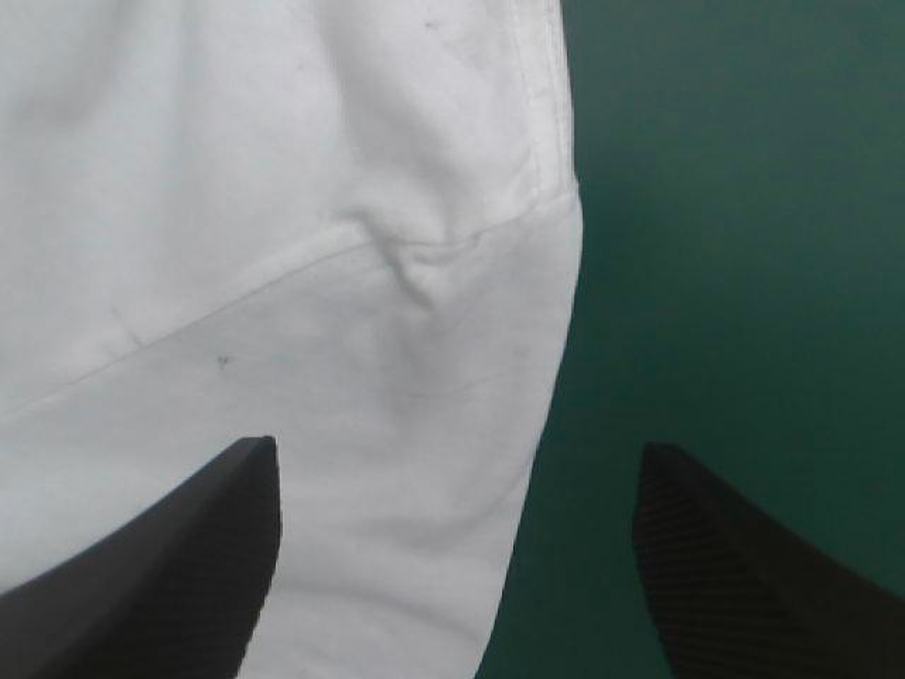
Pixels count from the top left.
Laterally, the white fabric at (290, 219) lies away from the gripper tips by 0.041 meters to the left.
To aim directly at the white fabric at (290, 219), the end effector must shift, in its own camera frame, up.
The white fabric at (290, 219) appears at a camera distance of 0.172 meters.
